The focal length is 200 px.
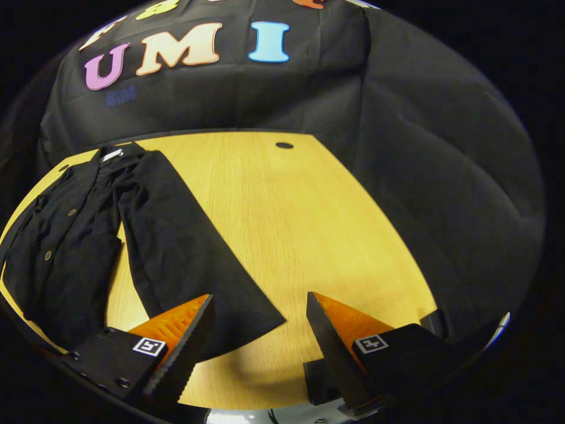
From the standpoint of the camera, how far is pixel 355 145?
0.957 meters

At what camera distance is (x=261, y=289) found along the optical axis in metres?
0.208

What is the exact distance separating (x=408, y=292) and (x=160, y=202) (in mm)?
435

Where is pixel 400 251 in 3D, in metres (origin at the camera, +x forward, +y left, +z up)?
(0.288, -0.207, -0.070)

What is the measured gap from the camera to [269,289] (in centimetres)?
21.0

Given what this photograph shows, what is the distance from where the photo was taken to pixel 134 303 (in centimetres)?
15.7

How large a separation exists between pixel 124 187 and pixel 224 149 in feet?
0.989

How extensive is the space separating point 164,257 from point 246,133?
56.9 cm

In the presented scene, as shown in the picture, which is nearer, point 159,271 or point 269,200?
point 159,271

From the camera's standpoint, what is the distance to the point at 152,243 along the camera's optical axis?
0.228m

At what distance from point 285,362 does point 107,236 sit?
31.3 centimetres

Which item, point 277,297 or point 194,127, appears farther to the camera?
point 194,127

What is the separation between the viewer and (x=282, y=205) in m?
0.338

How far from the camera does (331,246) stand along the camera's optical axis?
27.7 cm

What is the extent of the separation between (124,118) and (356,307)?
3.549 feet

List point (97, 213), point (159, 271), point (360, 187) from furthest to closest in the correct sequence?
point (360, 187)
point (97, 213)
point (159, 271)

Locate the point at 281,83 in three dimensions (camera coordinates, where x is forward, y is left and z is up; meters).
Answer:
(0.675, -0.021, 0.632)

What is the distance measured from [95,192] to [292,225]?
0.431 meters

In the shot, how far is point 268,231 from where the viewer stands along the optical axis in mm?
283

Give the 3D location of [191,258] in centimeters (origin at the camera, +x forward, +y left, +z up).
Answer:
(22.4, 11.5, -6.5)

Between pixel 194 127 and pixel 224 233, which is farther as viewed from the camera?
pixel 194 127

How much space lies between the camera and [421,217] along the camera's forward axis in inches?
23.82

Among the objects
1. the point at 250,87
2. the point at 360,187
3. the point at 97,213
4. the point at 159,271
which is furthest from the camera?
the point at 250,87
